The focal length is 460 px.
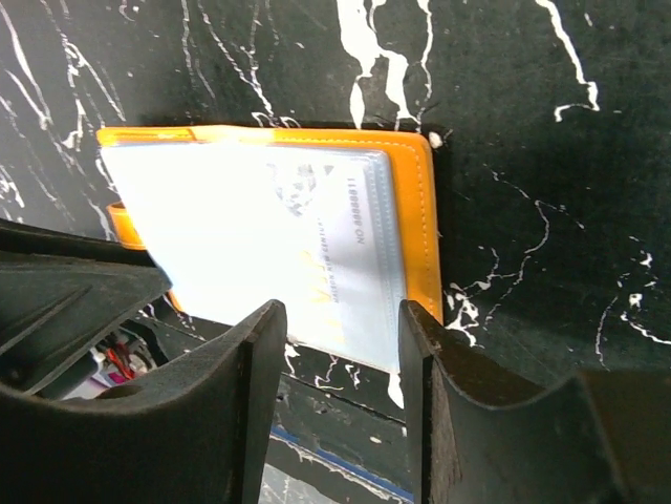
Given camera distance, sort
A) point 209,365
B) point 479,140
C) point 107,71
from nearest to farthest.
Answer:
point 209,365
point 479,140
point 107,71

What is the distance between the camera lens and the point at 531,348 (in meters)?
0.153

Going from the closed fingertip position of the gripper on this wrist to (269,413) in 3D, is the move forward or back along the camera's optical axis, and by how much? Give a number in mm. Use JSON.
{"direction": "back", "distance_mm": 21}

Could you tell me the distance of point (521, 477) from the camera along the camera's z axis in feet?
0.158

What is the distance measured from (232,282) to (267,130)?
0.078 meters

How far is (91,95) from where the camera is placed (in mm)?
217

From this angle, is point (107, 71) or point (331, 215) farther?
point (107, 71)

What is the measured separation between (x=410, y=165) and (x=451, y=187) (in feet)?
0.049

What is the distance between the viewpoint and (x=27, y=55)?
230 millimetres

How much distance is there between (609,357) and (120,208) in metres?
0.221

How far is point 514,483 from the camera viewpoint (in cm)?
5.0

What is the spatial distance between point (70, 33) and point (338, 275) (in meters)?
0.156

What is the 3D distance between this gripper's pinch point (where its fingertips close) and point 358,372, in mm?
80

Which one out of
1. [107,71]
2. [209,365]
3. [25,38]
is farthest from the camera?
[25,38]

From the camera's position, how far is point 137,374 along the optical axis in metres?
0.395

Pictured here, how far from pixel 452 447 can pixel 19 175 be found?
0.348 m

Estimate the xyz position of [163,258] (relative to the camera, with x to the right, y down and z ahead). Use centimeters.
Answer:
(-8.3, 0.3, 22.4)

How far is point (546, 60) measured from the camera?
10.5 centimetres

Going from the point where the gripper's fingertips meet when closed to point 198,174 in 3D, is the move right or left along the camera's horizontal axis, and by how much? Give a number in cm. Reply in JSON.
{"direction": "left", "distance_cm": 5.4}

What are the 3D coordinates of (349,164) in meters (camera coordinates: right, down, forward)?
(0.005, -0.027, 0.142)

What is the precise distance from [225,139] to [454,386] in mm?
132

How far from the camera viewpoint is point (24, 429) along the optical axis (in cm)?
4.0

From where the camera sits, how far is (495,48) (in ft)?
0.362

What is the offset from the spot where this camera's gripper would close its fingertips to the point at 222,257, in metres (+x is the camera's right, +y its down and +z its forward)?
(-0.050, -0.017, 0.053)

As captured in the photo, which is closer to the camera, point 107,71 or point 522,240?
point 522,240

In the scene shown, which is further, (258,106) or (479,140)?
(258,106)

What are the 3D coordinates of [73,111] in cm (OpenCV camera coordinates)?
(-13.0, -7.0, 23.3)
